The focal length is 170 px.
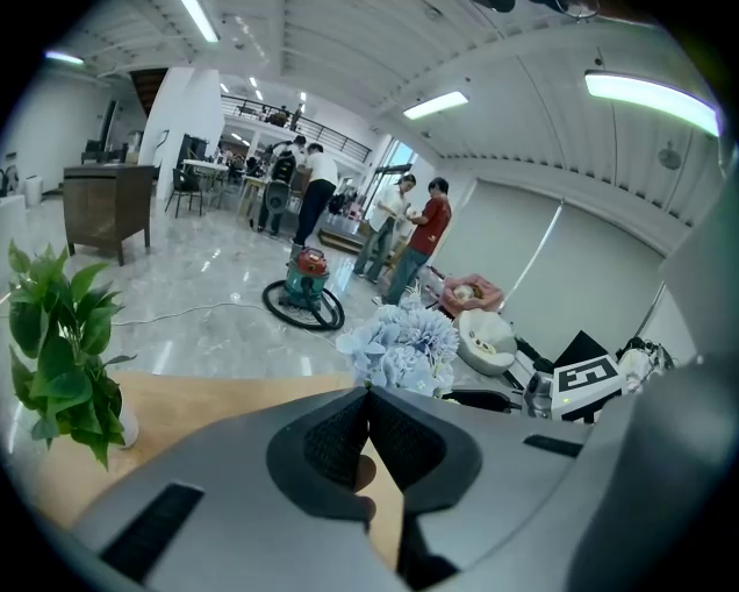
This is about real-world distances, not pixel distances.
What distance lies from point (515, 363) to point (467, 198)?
3068 millimetres

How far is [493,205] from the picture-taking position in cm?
257.2

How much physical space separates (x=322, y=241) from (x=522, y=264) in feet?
11.017

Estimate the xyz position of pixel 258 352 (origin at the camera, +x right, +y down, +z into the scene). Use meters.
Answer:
(-0.629, 0.323, 0.874)

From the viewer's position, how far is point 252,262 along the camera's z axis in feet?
5.282

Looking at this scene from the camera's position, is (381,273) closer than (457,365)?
No

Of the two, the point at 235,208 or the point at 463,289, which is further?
the point at 235,208

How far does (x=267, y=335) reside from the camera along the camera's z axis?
3.285ft

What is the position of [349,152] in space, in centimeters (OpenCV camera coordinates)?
(-79.3, -573.6, 591.4)

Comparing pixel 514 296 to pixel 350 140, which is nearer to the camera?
pixel 514 296

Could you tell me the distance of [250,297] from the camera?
47.37 inches

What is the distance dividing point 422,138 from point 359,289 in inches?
139.70

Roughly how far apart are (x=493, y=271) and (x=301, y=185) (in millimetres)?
3292

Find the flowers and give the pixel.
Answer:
(403,347)

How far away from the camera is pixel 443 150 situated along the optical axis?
3.008 meters

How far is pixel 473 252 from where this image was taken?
282.5 centimetres

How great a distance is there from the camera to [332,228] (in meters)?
3.853

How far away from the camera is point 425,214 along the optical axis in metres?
1.630
